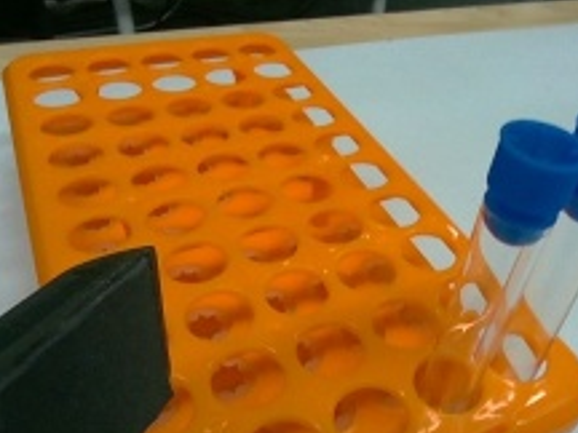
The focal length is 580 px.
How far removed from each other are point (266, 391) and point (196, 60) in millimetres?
186

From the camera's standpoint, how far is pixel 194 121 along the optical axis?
0.24m

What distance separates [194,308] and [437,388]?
6.9cm

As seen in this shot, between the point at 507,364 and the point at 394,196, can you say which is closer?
the point at 507,364

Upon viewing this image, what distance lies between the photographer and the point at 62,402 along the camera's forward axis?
67mm

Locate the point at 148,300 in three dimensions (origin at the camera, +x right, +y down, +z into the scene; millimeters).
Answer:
(-19, 12, 85)

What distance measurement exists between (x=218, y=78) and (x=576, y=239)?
0.20 metres

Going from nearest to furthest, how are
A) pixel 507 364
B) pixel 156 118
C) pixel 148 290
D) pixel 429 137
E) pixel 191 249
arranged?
pixel 148 290
pixel 507 364
pixel 191 249
pixel 156 118
pixel 429 137

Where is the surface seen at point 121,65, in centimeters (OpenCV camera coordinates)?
(-7.3, -6.8, 28.2)

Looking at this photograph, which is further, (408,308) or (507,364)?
(408,308)

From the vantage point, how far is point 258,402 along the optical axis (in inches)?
5.60

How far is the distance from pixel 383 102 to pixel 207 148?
165 millimetres

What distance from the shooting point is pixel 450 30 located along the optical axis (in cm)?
50.3

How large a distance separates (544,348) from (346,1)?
7.332 feet

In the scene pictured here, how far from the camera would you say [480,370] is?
134 mm

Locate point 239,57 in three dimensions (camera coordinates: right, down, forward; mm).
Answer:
(-22, -75, 287)

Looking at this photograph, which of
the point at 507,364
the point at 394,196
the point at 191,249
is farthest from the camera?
the point at 394,196

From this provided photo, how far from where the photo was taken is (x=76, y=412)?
0.228ft

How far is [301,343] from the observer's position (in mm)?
155

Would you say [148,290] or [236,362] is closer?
[148,290]

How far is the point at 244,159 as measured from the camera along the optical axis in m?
0.22

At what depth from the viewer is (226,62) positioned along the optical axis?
0.28 m
